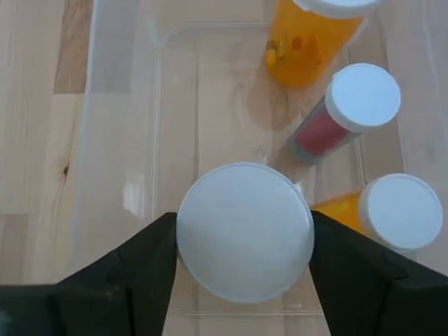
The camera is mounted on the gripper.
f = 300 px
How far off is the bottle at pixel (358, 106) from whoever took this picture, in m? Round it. 0.11m
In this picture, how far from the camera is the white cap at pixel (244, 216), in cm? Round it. 9cm
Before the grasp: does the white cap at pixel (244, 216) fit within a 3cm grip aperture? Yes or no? No
